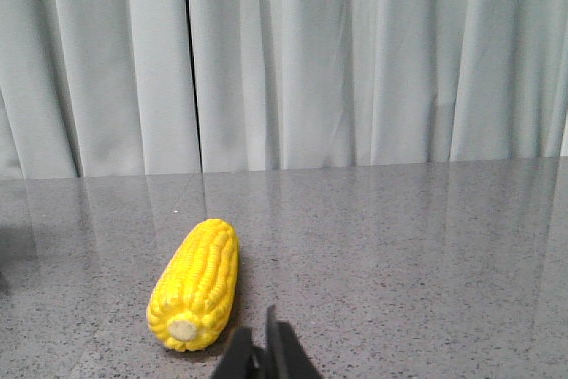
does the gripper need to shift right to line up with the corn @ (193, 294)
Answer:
nope
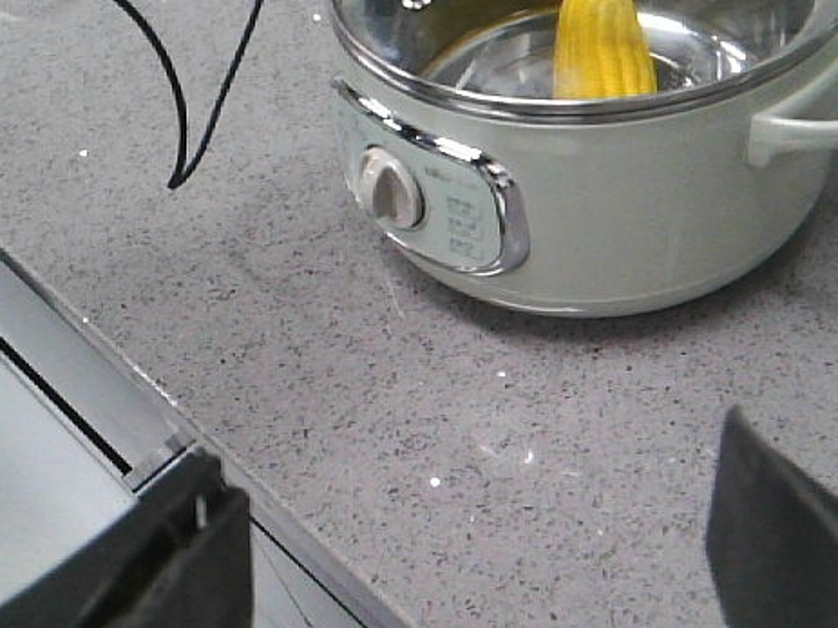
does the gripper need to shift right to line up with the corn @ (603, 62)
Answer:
yep
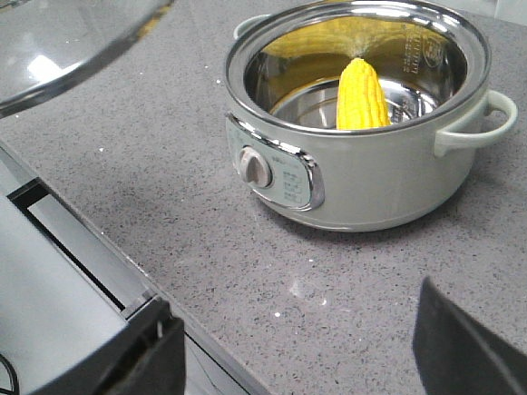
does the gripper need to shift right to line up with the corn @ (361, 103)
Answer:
yep
